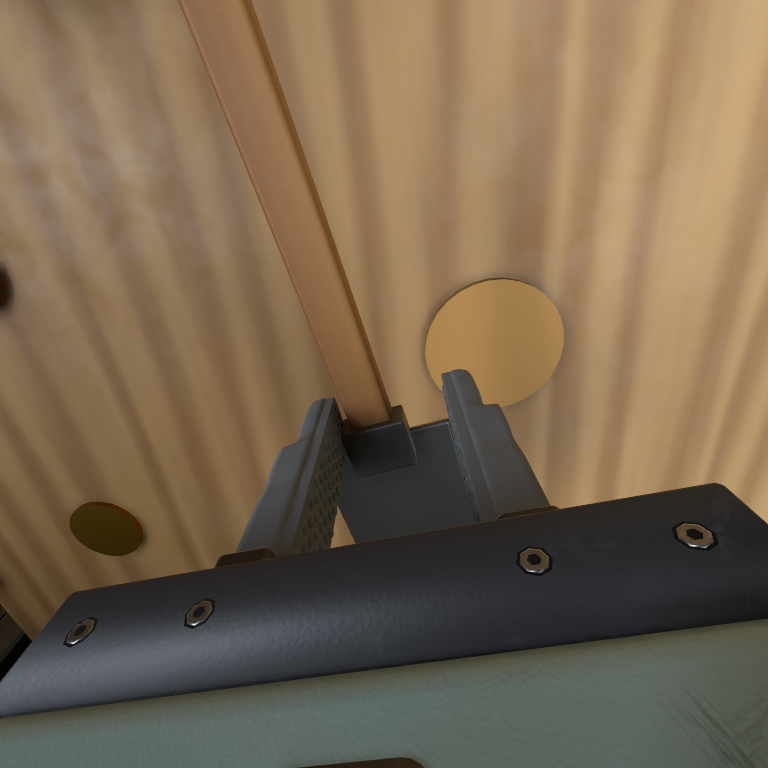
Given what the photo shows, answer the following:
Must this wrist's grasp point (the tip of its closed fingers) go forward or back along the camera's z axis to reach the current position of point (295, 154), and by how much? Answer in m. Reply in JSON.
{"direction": "back", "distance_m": 0.045}

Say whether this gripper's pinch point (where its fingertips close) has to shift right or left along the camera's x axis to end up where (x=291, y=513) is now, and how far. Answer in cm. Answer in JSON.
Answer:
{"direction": "left", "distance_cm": 2.6}

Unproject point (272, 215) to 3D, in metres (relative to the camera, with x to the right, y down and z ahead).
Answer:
(-0.032, -0.049, 0.114)

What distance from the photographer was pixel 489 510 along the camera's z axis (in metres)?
0.082

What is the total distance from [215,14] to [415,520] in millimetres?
175

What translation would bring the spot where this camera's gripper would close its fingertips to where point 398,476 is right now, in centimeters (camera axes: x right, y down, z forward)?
(0.2, 2.9, 0.9)

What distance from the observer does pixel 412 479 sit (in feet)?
0.532

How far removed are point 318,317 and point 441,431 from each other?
0.064 meters

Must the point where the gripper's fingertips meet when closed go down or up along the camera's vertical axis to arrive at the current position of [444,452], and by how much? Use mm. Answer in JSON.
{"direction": "down", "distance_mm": 18}

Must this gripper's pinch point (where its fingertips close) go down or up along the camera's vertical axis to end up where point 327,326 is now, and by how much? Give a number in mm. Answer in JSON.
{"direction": "up", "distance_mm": 27}

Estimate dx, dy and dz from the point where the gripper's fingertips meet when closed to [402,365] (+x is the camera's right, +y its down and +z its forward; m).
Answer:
(0.009, -0.022, 0.121)

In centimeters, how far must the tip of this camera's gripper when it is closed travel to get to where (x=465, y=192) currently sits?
14.6

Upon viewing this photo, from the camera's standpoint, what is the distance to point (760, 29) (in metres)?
0.192

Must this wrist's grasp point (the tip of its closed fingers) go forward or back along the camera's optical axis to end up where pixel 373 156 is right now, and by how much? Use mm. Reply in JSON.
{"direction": "forward", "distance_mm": 67}

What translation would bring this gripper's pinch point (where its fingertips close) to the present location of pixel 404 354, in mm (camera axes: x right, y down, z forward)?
(10, -29, 118)

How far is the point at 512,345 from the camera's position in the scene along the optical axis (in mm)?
259

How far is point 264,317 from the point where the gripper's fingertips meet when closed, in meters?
0.146

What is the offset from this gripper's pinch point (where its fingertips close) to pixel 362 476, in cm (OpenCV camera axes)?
(-1.2, 2.6, -0.2)

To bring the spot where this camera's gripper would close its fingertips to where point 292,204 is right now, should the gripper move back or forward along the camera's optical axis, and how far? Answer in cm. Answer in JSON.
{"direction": "back", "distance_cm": 4.0}
